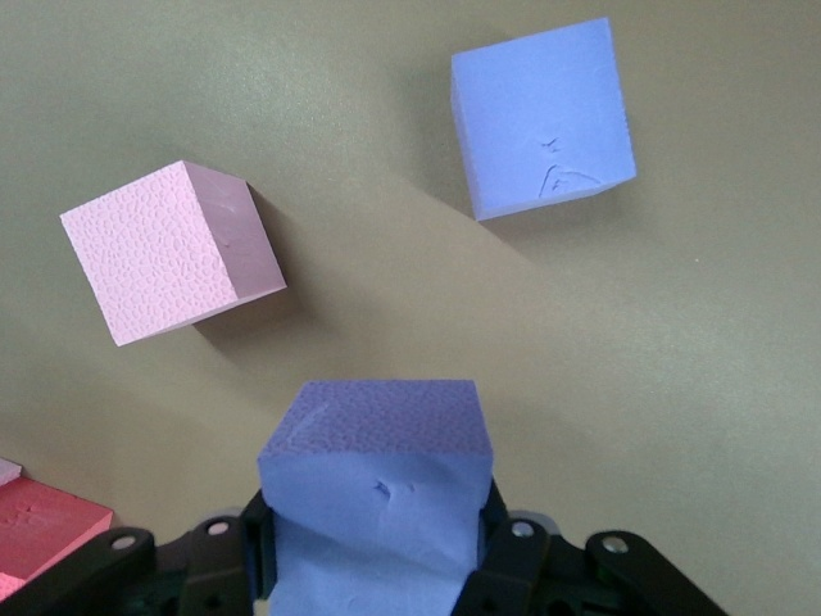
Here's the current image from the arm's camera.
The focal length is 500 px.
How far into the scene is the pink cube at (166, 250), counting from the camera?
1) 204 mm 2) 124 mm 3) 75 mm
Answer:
1) 204 mm
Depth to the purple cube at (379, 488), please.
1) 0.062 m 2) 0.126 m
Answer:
2) 0.126 m
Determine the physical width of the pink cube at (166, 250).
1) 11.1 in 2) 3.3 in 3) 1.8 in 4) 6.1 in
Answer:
2) 3.3 in
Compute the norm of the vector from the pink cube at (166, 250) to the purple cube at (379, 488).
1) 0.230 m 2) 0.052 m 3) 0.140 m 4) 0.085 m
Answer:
3) 0.140 m
